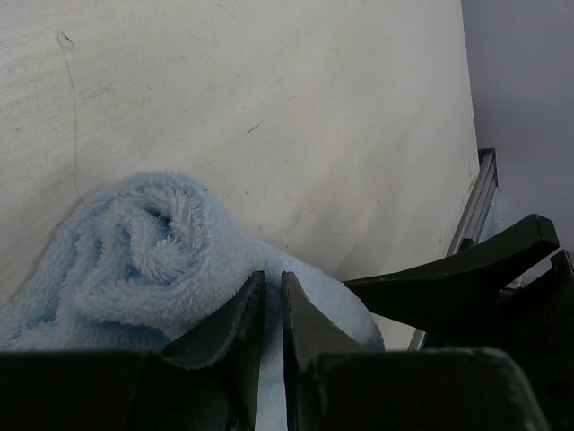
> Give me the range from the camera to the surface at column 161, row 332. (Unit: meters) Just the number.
0.105
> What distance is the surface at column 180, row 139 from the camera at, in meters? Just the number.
0.141
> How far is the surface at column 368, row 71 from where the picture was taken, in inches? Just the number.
10.0
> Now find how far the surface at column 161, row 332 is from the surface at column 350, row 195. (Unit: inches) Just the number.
6.6
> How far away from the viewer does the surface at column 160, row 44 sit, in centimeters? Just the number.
13.2
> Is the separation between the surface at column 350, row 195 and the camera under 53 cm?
Yes
